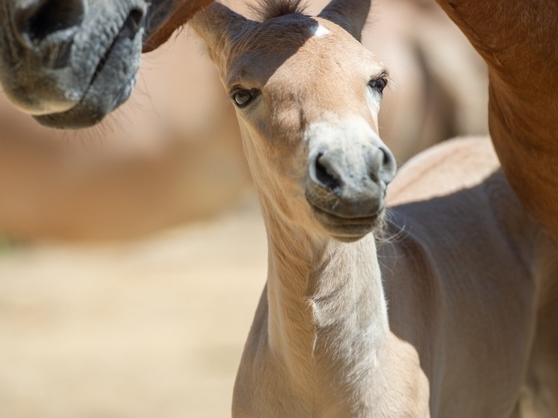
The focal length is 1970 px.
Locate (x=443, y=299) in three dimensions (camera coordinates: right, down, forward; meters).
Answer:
(0.50, 0.28, 6.02)

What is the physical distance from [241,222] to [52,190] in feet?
41.8

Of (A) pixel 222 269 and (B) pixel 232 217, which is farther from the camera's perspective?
(B) pixel 232 217

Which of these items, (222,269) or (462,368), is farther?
(222,269)

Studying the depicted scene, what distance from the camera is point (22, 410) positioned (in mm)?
12291

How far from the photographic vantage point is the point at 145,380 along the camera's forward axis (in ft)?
42.9

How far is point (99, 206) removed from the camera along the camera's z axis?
11816 millimetres

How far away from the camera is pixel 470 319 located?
621 centimetres

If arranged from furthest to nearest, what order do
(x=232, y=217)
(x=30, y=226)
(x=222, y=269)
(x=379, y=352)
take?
(x=232, y=217) > (x=222, y=269) > (x=30, y=226) > (x=379, y=352)

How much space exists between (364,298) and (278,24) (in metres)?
0.77

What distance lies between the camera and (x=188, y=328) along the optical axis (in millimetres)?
15163

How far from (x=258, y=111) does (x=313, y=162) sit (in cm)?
55

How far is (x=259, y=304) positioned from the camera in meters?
5.93

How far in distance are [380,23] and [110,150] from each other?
243 cm

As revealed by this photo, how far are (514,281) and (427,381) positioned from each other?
139 centimetres

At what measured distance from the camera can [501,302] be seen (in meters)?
6.50

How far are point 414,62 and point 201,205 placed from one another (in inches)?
78.3

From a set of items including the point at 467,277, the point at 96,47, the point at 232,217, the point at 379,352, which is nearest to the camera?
the point at 96,47

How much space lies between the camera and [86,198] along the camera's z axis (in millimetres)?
11738

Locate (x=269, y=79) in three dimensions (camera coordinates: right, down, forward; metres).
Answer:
(-0.02, -0.31, 4.64)

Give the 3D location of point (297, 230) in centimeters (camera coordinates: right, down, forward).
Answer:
(5, 6, 500)

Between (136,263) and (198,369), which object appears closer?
(198,369)

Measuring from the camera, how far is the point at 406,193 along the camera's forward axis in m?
7.05
